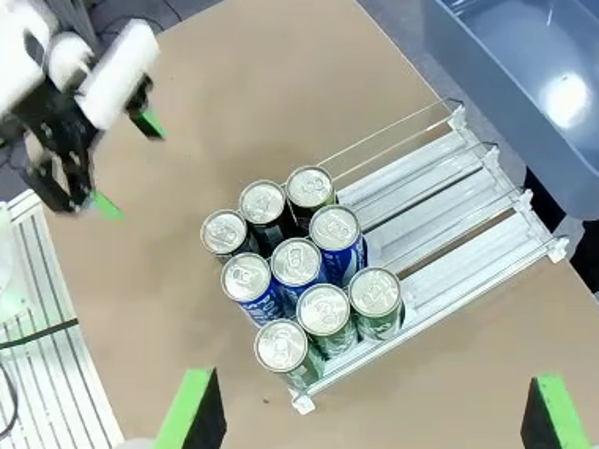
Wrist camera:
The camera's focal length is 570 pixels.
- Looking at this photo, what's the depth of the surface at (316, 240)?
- approx. 572 mm
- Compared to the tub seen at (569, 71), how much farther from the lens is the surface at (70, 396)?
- approx. 296 mm
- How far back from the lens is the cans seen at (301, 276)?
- approx. 559 mm
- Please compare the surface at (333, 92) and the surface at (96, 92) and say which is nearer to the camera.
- the surface at (96, 92)
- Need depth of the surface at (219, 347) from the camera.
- approx. 692 mm
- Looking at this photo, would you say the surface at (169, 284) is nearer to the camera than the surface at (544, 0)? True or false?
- false
